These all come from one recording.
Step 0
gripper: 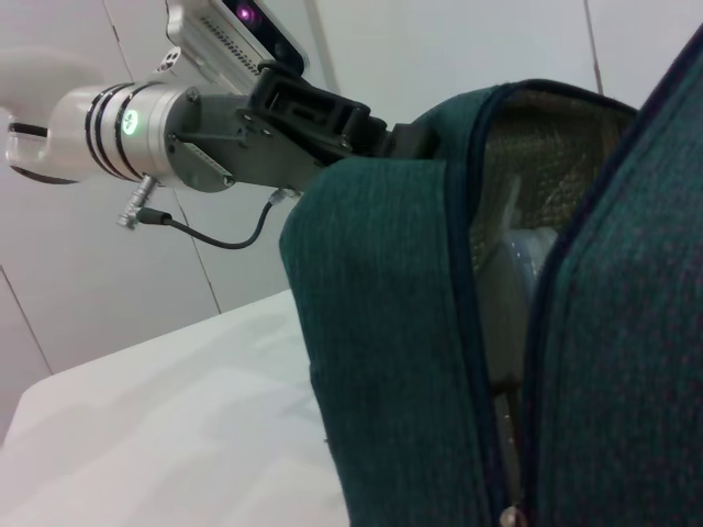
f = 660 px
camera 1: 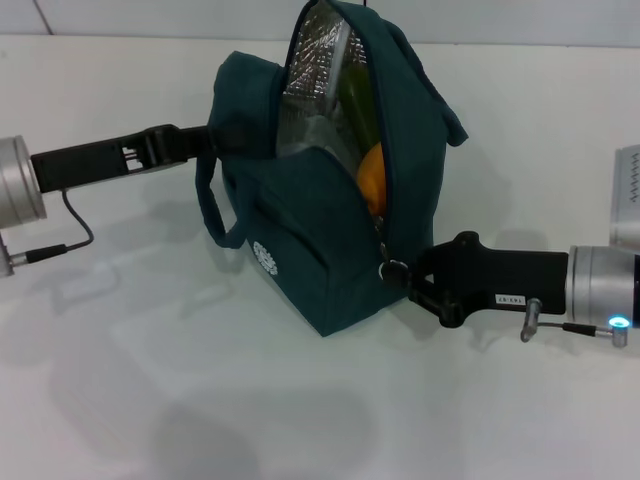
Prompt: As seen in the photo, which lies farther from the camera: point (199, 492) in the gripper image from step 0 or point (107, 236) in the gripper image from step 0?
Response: point (107, 236) in the gripper image from step 0

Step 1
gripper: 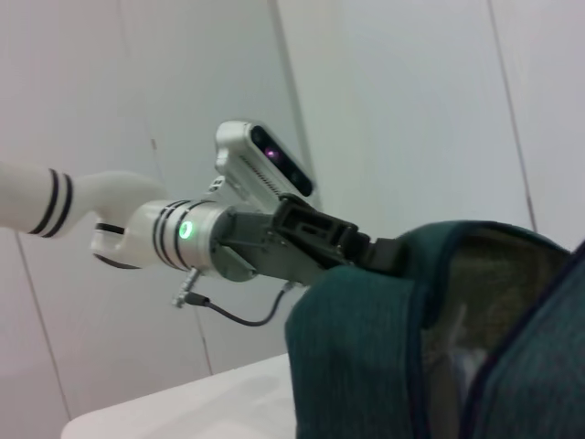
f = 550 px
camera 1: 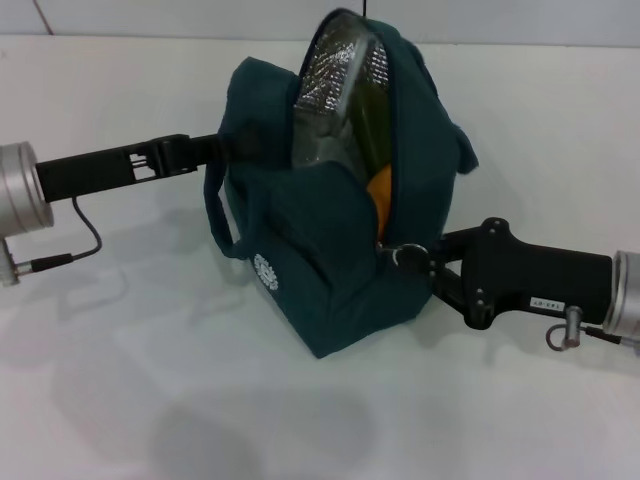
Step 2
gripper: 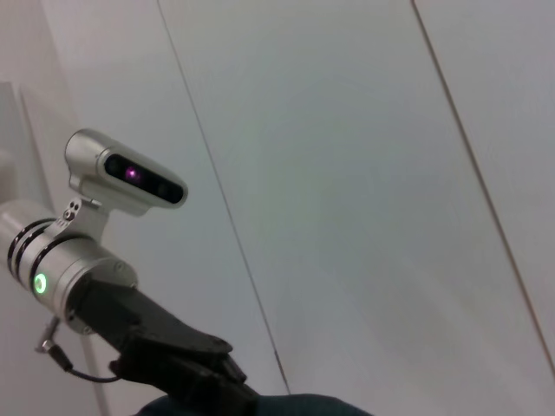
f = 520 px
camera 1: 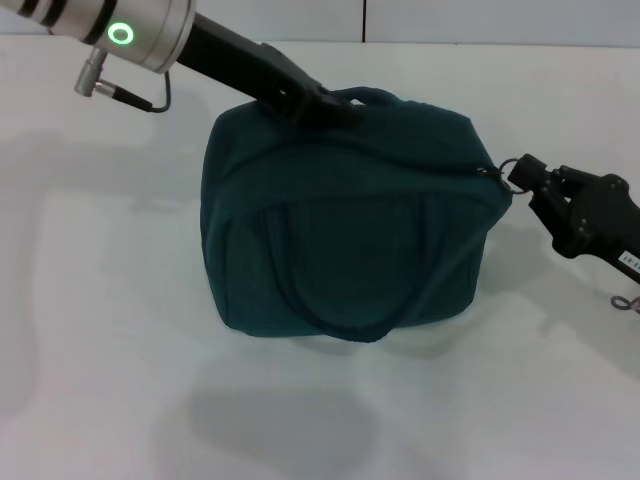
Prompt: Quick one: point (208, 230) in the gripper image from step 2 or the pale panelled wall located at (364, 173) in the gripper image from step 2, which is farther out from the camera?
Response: point (208, 230) in the gripper image from step 2

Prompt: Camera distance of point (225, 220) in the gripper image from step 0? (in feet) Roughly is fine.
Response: 5

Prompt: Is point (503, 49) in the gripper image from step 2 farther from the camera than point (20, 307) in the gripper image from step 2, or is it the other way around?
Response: point (20, 307) in the gripper image from step 2

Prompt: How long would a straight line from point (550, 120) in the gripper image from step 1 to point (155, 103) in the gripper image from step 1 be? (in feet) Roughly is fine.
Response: 3

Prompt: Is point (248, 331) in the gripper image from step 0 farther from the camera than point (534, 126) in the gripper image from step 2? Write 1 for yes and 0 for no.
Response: 1

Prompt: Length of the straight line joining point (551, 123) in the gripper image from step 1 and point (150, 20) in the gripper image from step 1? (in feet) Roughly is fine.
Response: 3

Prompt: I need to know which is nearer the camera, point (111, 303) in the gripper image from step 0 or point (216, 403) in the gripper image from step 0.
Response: point (216, 403) in the gripper image from step 0

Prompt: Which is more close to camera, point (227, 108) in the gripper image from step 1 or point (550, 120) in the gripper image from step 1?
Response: point (550, 120) in the gripper image from step 1

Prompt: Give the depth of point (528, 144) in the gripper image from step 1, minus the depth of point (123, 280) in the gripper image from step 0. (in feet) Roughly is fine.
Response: -3

